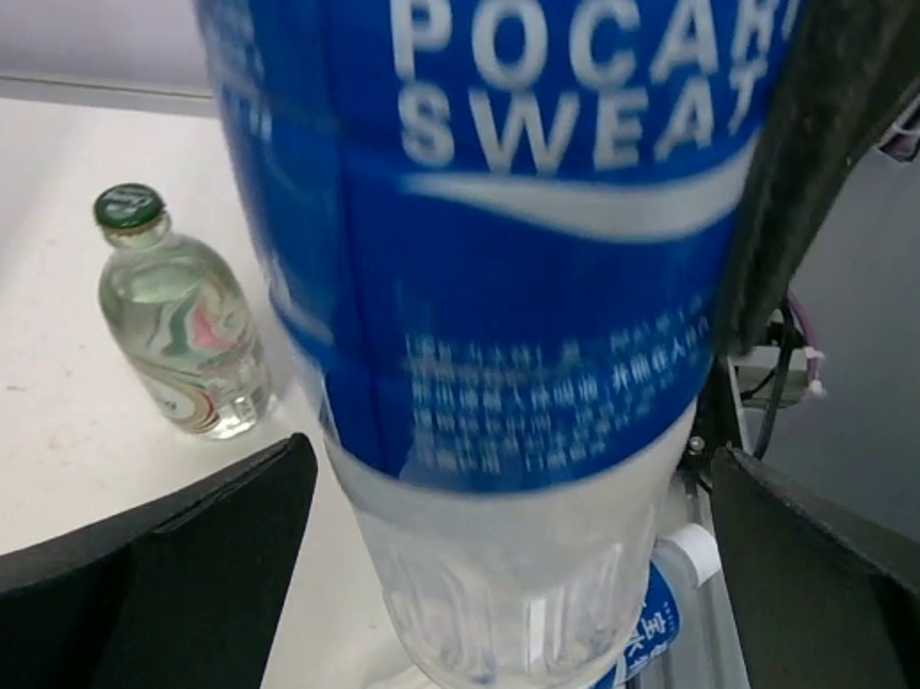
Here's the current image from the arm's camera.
Tell me how far it is between the blue-labelled bottle @ (x=491, y=142) and the green bottle @ (x=171, y=297). Measure in cm. Round it. Write numbers in words.
Thirty-two centimetres.
With the gripper opened to 4.4 centimetres, will the green bottle @ (x=171, y=297) fit between the fingers? (Y/N)
N.
